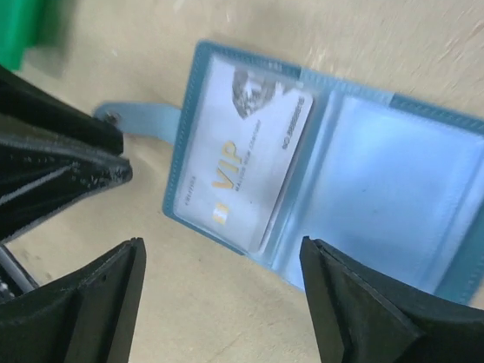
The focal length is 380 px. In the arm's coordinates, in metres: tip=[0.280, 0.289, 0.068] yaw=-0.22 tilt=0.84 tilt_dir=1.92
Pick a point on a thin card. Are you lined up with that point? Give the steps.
Thin card: at (255, 104)
Spot straight below the gripper: (270, 209)
Error right in the picture ≈ -0.007 m
Error up in the picture ≈ 0.051 m
Picture right, in the arm's axes = (cos(yaw), sin(yaw)) = (cos(-0.22), sin(-0.22)) = (0.976, -0.218)
Picture up, in the arm's axes = (-sin(yaw), cos(yaw)) = (0.218, 0.976)
Move = error right * picture right + error up * picture up = -0.007 * (0.976, -0.218) + 0.051 * (0.218, 0.976) = (0.004, 0.051) m
Goal = tip + move = (0.280, 0.289) + (0.004, 0.051) = (0.284, 0.340) m
Length of the move = sqrt(0.004^2 + 0.051^2) = 0.051 m
Lined up (within 0.02 m)? 0.051 >= 0.02, so no
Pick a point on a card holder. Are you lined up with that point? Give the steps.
Card holder: at (317, 156)
Spot straight below the gripper: (270, 209)
Error right in the picture ≈ 0.024 m
Error up in the picture ≈ 0.027 m
Picture right, in the arm's axes = (cos(yaw), sin(yaw)) = (cos(-0.22), sin(-0.22)) = (0.976, -0.218)
Picture up, in the arm's axes = (-sin(yaw), cos(yaw)) = (0.218, 0.976)
Move = error right * picture right + error up * picture up = 0.024 * (0.976, -0.218) + 0.027 * (0.218, 0.976) = (0.029, 0.021) m
Goal = tip + move = (0.280, 0.289) + (0.029, 0.021) = (0.309, 0.310) m
Length of the move = sqrt(0.029^2 + 0.021^2) = 0.036 m
Lined up (within 0.02 m)? 0.036 >= 0.02, so no
